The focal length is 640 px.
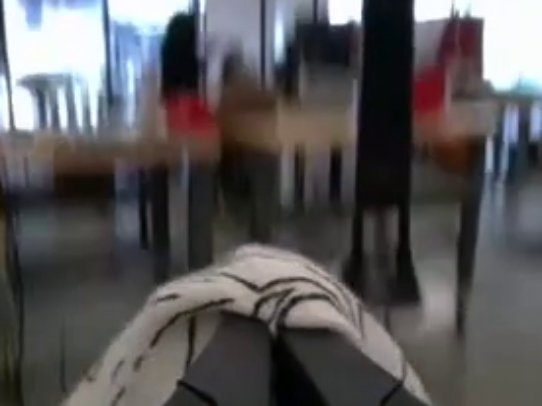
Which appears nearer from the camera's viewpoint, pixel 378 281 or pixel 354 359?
pixel 354 359

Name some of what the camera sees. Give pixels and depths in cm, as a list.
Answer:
- white-patterned garment (252, 295): 9.8 cm

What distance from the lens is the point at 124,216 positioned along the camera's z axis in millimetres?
3592

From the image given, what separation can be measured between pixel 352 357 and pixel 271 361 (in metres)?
0.010

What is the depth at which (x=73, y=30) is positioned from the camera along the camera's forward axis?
3574mm

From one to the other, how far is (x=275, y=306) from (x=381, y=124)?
1.607m

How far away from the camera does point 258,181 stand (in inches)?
112.53

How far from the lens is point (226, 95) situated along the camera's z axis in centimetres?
252.5

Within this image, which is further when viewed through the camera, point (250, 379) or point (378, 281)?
point (378, 281)

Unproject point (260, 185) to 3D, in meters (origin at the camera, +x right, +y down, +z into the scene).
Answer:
(-0.057, -0.078, 2.863)

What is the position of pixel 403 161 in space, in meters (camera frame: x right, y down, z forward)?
(0.335, -0.105, 1.682)

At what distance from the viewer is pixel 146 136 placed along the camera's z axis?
90.35 inches

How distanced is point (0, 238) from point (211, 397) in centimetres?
115.5

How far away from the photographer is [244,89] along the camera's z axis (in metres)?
2.524

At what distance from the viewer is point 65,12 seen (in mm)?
3564

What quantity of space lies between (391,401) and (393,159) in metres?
1.645

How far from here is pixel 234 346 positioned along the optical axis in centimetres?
8.3
